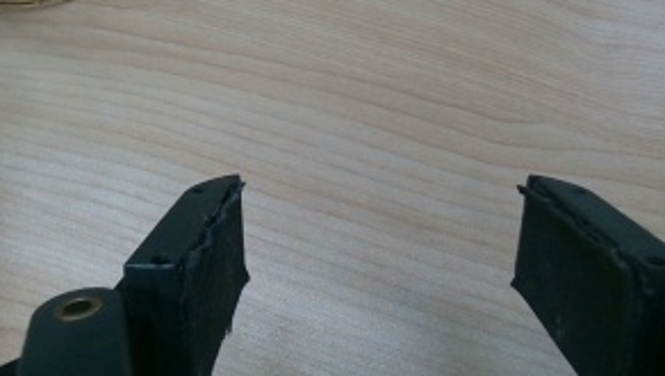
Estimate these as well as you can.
The additional distance from the camera to point (140, 5), beyond point (21, 299), is 6.3 centimetres.
Point (424, 358) is at a depth of 12.8 centimetres.
The distance from the camera to point (203, 39) is 19.0 centimetres.
